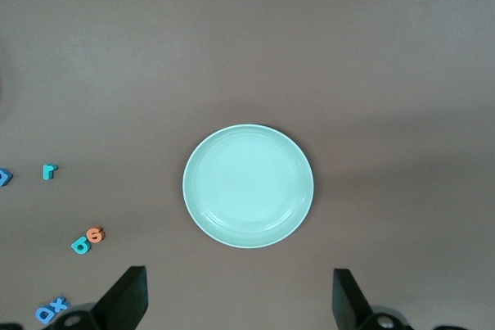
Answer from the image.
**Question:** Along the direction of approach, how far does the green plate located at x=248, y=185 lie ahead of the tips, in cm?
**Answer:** 33.8 cm

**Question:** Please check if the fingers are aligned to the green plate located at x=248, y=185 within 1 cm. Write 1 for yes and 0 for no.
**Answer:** 0

